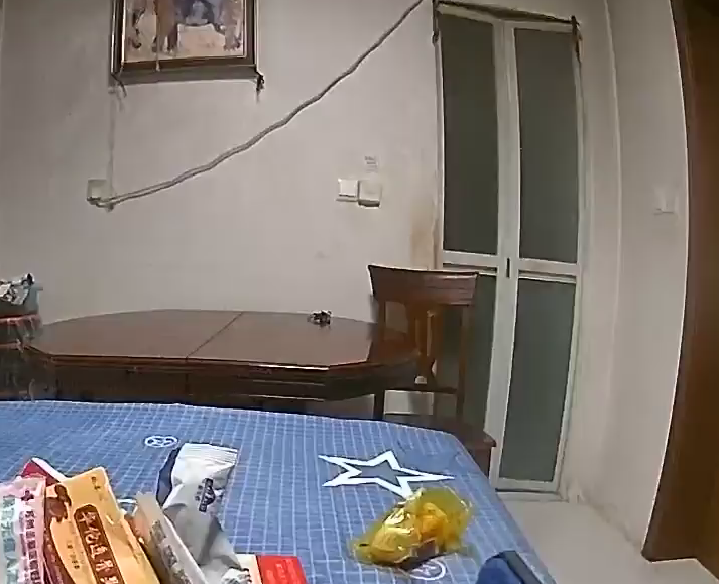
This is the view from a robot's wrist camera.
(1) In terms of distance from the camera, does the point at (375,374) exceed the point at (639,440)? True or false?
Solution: false
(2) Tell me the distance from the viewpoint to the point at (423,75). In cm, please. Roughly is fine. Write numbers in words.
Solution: two hundred eight centimetres
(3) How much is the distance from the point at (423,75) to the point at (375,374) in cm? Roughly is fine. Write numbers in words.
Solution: one hundred thirty centimetres
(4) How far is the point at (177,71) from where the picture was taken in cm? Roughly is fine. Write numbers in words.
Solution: one hundred ninety-nine centimetres
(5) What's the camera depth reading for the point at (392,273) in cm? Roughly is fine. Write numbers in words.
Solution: one hundred ninety-six centimetres
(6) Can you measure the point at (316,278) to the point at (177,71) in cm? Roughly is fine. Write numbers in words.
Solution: eighty-seven centimetres
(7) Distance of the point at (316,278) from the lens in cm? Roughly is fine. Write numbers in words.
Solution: two hundred five centimetres
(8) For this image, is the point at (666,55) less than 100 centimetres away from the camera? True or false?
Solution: false
